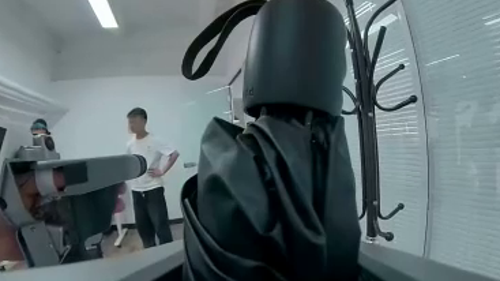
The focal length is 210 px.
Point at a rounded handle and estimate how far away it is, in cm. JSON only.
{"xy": [297, 55], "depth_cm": 8.9}
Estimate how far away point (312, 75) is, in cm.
8.9
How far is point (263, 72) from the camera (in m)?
0.093
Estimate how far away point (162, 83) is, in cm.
319.9
